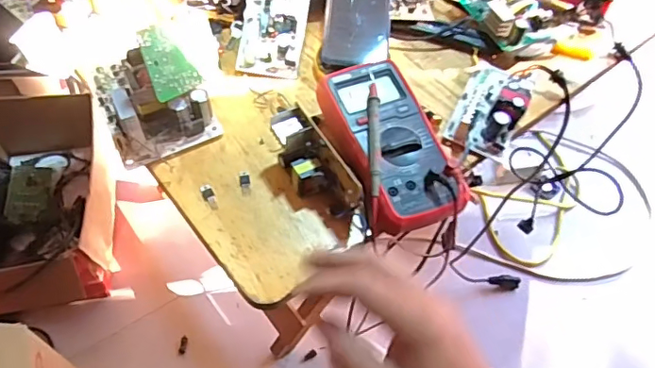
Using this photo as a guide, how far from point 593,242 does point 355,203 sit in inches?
32.52

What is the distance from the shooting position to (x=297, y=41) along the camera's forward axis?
0.619 meters

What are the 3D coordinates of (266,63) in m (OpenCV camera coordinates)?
(-0.072, -0.141, 0.616)

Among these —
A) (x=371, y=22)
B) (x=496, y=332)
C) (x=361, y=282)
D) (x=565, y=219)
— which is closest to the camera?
(x=361, y=282)

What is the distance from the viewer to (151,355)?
958 mm

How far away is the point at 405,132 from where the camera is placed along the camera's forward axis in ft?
1.719

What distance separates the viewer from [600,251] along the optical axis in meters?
1.105

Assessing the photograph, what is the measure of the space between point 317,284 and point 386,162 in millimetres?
198

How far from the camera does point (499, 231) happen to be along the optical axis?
3.789 feet

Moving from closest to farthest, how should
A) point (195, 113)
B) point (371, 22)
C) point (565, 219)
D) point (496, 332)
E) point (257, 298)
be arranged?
point (257, 298), point (195, 113), point (371, 22), point (496, 332), point (565, 219)

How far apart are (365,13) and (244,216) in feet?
0.959

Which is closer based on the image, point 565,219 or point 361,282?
point 361,282

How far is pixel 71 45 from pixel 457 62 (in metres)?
0.472

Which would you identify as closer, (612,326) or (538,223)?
(612,326)

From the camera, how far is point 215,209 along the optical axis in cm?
51.8

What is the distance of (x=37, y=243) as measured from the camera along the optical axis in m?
1.009

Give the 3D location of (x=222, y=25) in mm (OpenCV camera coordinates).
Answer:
(-132, -198, 655)

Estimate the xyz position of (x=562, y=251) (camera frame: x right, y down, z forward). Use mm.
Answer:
(485, 140, 1123)

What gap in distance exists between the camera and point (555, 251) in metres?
1.128

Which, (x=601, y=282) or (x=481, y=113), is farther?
(x=601, y=282)

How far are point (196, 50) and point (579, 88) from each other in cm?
45.0

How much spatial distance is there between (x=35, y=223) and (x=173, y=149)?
25.47 inches

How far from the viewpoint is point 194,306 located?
0.994 meters
